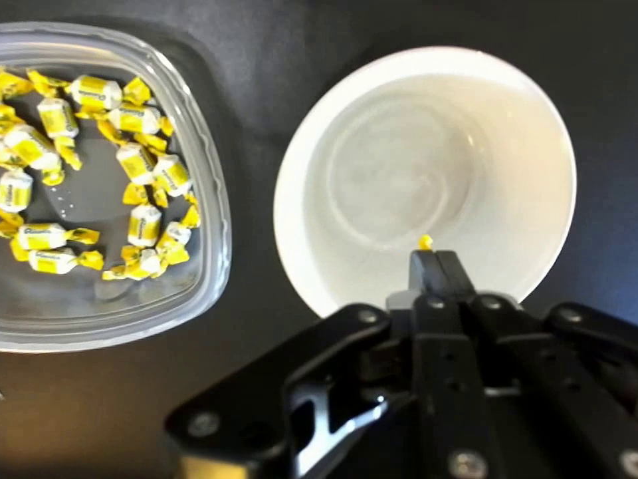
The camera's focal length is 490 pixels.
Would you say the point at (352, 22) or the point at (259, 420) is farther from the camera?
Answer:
The point at (352, 22).
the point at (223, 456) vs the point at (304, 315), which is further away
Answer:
The point at (304, 315).
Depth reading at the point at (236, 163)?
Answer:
0.317 m.
